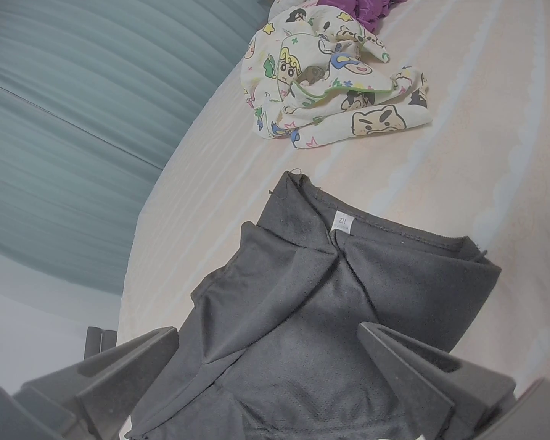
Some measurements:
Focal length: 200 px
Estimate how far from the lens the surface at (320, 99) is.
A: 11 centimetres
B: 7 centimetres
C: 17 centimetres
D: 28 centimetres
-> C
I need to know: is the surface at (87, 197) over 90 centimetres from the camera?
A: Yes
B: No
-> A
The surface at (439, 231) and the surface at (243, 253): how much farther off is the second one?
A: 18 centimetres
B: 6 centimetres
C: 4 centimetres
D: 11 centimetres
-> D
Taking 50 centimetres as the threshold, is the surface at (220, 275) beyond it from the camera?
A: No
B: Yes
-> A
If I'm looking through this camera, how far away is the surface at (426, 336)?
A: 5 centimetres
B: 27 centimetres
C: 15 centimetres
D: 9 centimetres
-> D
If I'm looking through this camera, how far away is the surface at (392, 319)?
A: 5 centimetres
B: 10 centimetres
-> B
